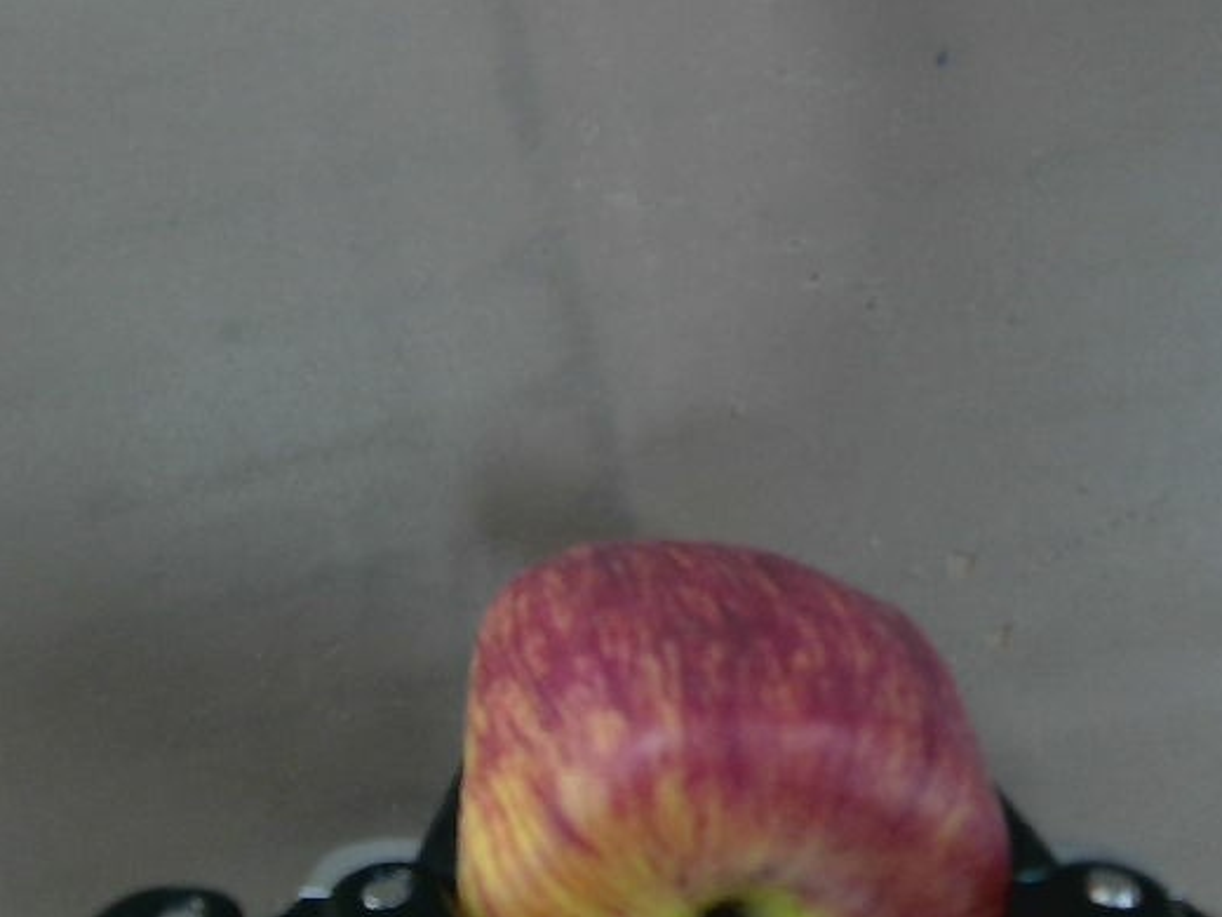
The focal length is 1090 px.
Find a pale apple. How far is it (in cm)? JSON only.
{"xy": [727, 791], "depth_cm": 10.5}
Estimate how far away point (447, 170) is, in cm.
15.9
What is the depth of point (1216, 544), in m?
0.173
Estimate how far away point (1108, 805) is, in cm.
17.8
